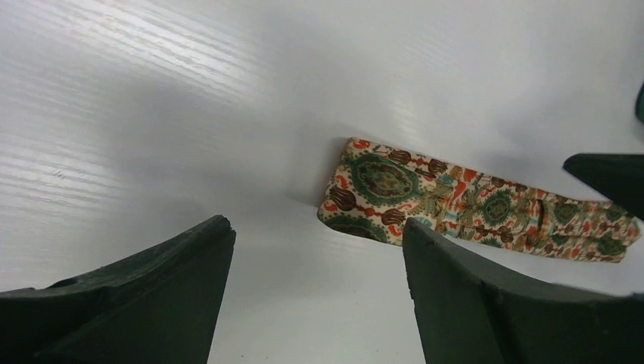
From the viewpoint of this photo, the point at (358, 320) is 25.3 cm away.
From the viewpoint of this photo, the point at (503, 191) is 28.4 cm away.
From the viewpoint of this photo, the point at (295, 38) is 17.9 cm away.
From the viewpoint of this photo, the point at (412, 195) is 19.2 cm away.
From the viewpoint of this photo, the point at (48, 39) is 13.4 cm away.
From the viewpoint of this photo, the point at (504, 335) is 6.1 cm away.
